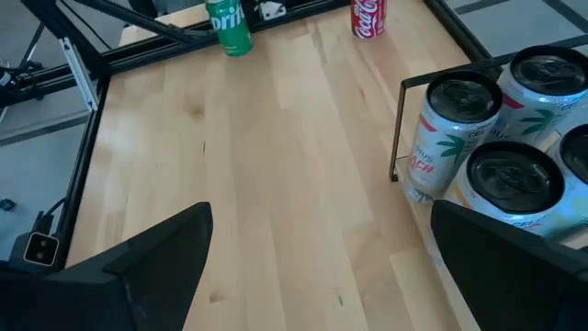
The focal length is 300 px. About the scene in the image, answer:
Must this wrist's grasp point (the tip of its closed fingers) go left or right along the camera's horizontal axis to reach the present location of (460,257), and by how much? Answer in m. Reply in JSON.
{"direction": "right", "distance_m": 0.041}

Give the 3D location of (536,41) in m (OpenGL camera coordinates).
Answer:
(1.258, 0.651, -1.549)

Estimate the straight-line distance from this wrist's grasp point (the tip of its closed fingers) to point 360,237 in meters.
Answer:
0.301

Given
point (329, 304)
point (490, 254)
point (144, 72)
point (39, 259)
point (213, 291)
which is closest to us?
point (490, 254)

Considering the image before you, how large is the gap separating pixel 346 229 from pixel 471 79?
0.769 feet

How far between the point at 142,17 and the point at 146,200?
15.22 inches

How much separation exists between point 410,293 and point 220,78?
0.512 metres

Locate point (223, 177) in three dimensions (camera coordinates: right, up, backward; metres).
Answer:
(-0.113, -0.018, -0.483)

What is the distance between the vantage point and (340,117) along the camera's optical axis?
502 millimetres

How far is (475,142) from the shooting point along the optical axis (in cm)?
23.9

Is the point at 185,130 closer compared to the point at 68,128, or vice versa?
the point at 185,130

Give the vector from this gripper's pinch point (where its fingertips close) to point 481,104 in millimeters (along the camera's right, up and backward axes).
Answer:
(131, 66, -116)

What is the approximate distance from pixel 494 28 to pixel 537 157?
191.8 centimetres

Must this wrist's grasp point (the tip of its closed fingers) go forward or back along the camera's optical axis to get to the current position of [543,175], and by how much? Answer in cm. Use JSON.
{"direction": "forward", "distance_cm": 7.8}

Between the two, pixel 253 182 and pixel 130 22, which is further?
pixel 130 22

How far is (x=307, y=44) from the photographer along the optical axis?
2.022ft

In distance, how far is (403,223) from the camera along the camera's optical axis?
0.390 metres

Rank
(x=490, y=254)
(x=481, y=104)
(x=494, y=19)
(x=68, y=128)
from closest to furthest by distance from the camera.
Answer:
(x=490, y=254) → (x=481, y=104) → (x=494, y=19) → (x=68, y=128)

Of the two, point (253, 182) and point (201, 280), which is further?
point (253, 182)

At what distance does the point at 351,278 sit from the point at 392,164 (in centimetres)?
15.3

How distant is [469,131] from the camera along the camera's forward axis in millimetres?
225

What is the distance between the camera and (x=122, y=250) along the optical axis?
0.230ft

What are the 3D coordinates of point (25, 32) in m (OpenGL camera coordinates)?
(-2.580, 1.286, -2.859)

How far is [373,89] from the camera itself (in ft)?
1.701

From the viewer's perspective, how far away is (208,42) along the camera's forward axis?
0.677 m

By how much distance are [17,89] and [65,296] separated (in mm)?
931

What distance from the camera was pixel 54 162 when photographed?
71.40 inches
